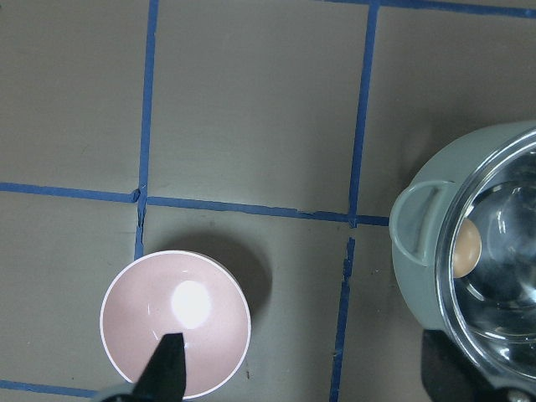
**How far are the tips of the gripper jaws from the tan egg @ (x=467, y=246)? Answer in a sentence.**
The separation between the fingertips and the tan egg @ (x=467, y=246) measures 264 mm.

